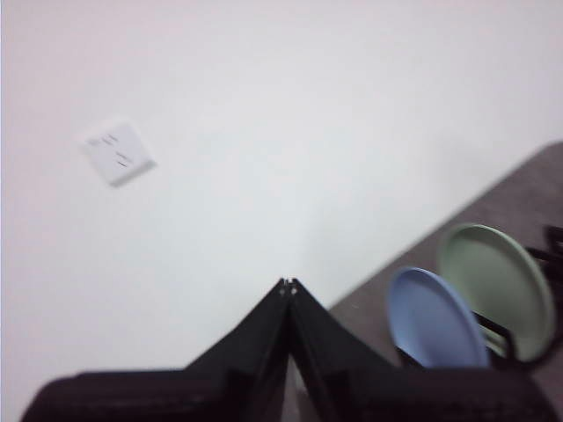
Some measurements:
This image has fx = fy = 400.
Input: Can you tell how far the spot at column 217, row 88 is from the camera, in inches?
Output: ~30.5 inches
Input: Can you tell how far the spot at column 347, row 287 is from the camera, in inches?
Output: ~36.3 inches
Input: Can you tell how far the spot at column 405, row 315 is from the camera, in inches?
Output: ~24.7 inches
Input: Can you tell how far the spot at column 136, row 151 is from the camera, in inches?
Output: ~29.5 inches
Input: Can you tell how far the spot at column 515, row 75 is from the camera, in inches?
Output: ~39.5 inches
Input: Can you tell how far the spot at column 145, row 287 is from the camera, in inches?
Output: ~30.8 inches
